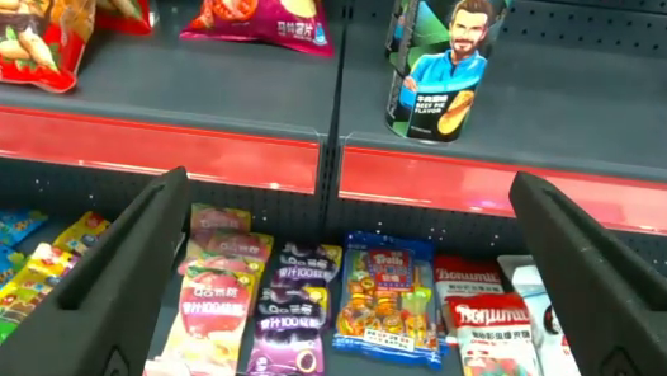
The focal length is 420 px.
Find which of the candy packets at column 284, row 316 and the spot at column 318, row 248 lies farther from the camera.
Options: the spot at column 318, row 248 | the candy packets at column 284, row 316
the spot at column 318, row 248
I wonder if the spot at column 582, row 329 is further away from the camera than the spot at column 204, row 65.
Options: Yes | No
No
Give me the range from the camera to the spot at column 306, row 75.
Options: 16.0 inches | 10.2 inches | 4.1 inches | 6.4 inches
16.0 inches
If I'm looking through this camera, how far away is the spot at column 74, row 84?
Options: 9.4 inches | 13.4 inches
13.4 inches
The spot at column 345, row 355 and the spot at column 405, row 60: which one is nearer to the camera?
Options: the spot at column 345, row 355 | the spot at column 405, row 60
the spot at column 405, row 60
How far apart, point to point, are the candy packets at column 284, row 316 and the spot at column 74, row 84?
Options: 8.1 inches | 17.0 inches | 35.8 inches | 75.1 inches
17.0 inches
